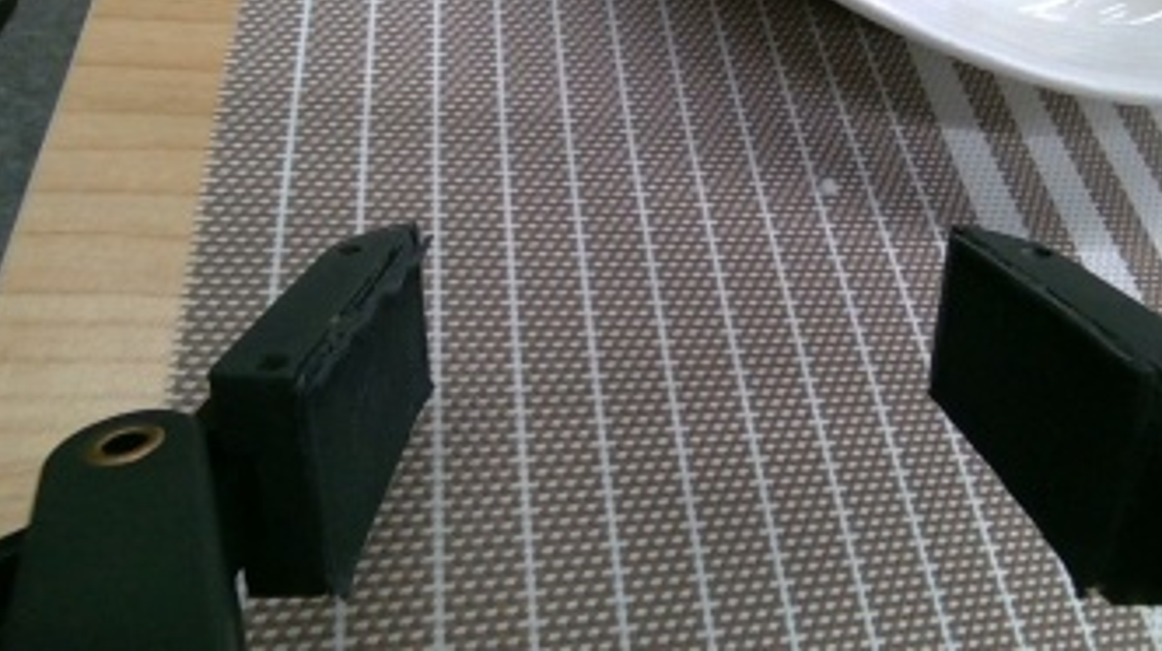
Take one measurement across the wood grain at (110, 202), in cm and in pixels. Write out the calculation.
Physical size ≈ 2.6 cm
Opposite edges: (37, 177), (189, 229)
Apparent size = √((189 − 37)² + (229 − 177)²) = 161 px
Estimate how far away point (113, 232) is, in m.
0.120
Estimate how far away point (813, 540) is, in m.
0.120
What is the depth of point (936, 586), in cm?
12.0
